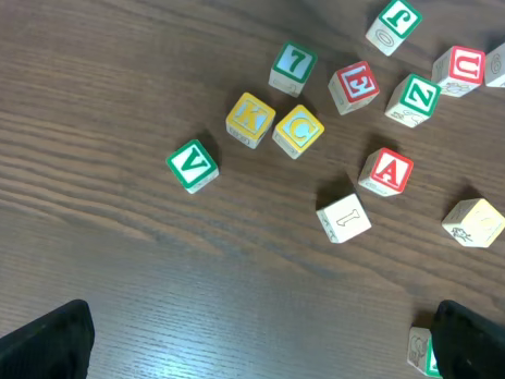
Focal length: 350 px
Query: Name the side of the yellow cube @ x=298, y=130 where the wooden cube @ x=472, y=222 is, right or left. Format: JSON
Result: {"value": "right"}
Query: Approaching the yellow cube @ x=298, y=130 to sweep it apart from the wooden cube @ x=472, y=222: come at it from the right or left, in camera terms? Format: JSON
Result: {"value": "right"}
